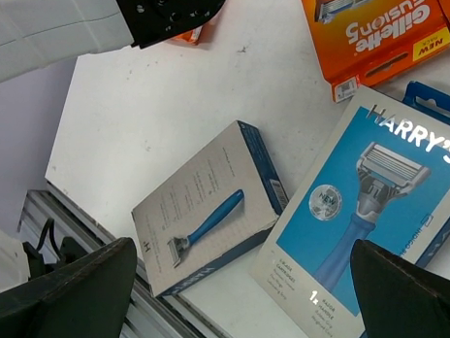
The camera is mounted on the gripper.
Q1. Should someone behind the camera, looking the same way, grab the orange box at (373, 13) with their left or right hand if they want to reach across their body?
Options: right | left
A1. left

Q2. If someone accidentally deleted half the image and the orange box at (373, 13) vanished, which half went, left or right?
Options: right | left
A2. right

Q3. Which way does the blue box at (397, 176) travel if it's shoved outward, away from the photo's middle, left or right?
Options: right | left
A3. right

